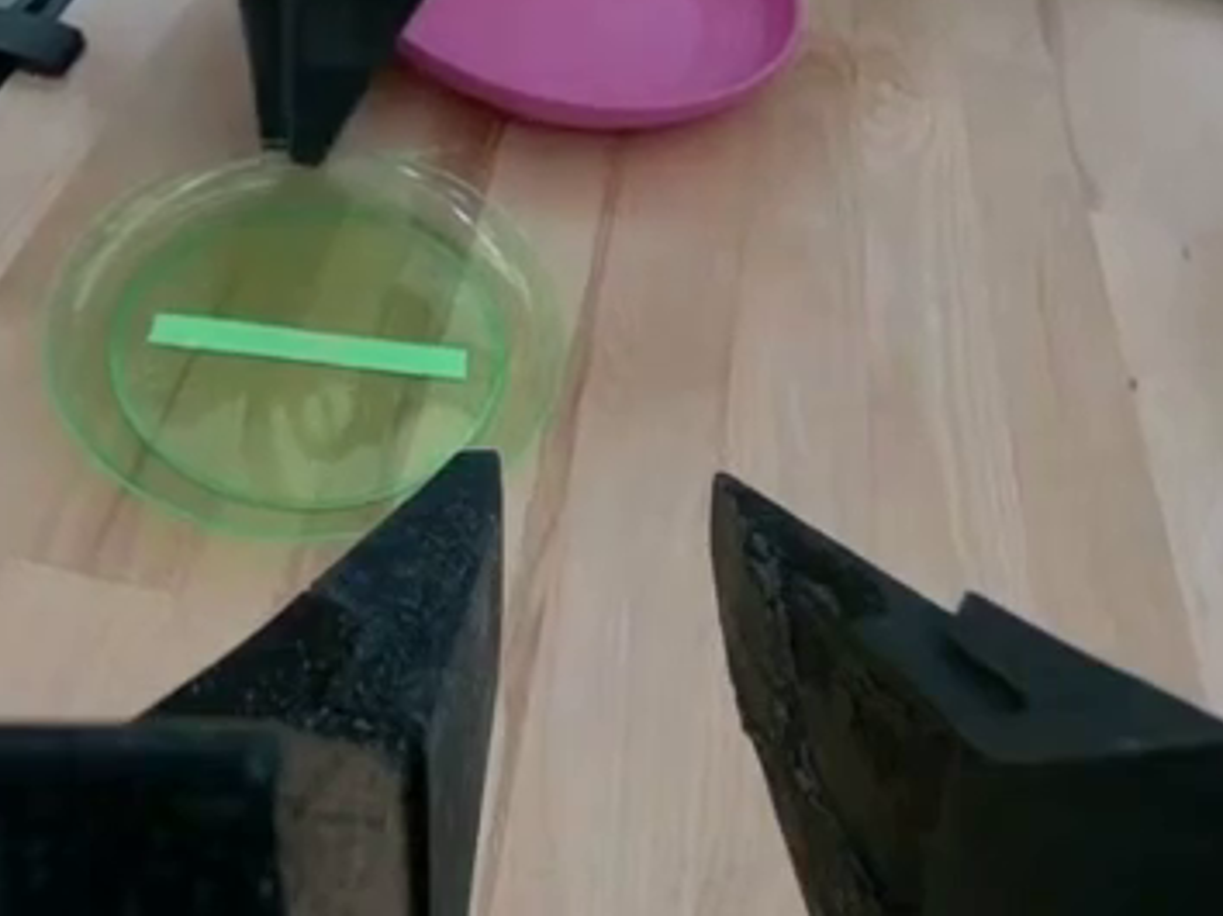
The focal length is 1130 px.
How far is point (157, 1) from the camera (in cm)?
45.3
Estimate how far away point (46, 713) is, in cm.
26.6
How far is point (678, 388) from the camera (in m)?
0.356
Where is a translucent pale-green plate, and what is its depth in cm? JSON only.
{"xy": [357, 254], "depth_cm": 37.5}
